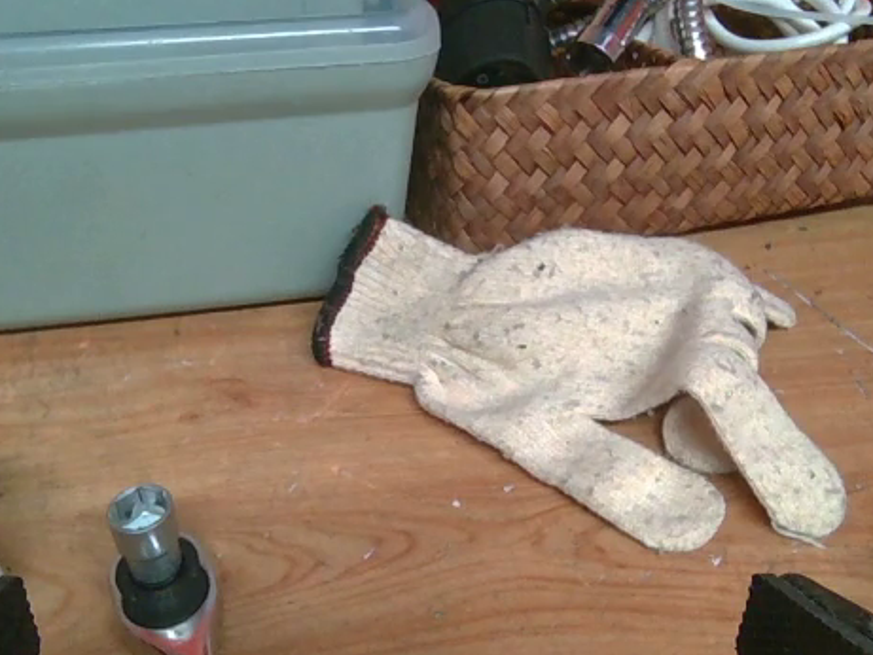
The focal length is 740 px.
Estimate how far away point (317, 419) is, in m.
0.268
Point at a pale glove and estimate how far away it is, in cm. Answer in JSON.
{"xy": [567, 332], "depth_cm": 27.0}
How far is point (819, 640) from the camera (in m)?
0.076
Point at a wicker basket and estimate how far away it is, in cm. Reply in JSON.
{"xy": [663, 144], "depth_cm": 33.0}
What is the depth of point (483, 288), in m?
0.287
